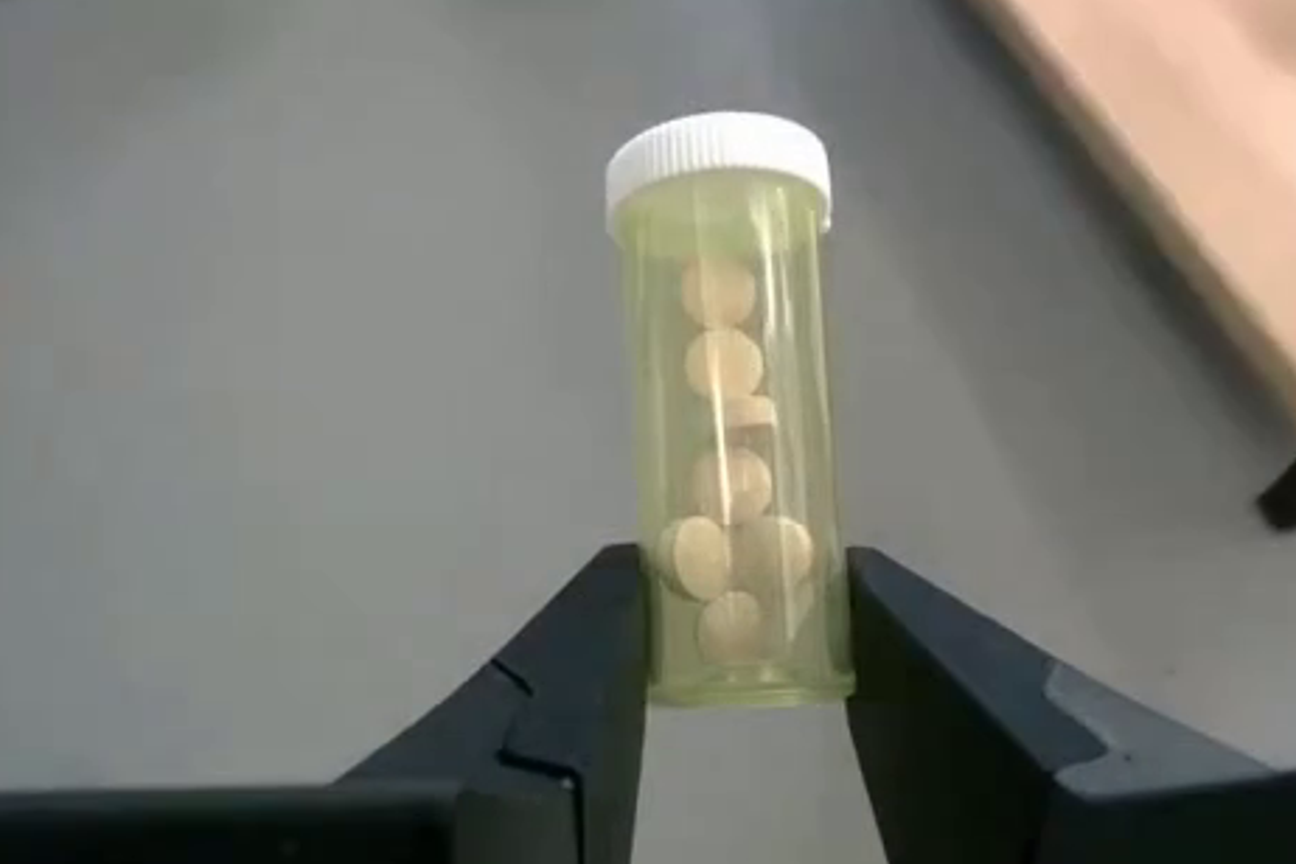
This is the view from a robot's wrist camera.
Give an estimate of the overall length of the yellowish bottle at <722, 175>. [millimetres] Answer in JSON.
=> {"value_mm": 61}
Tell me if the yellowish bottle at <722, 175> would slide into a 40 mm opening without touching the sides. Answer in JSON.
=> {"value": true}
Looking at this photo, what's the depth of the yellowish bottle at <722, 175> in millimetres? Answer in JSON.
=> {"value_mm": 99}
